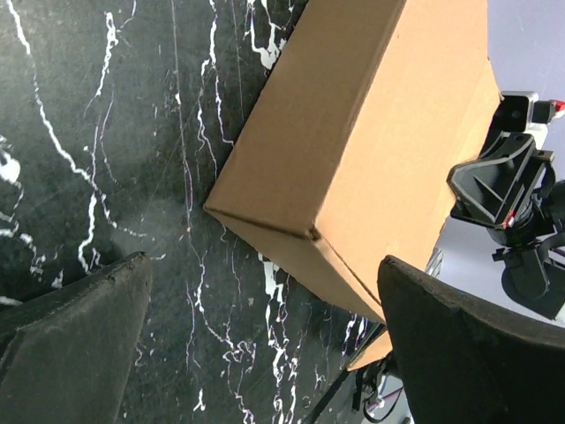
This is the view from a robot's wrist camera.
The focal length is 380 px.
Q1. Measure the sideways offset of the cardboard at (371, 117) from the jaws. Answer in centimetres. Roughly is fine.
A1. right: 5 centimetres

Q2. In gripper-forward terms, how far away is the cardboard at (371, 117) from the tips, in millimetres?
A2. approx. 60 millimetres

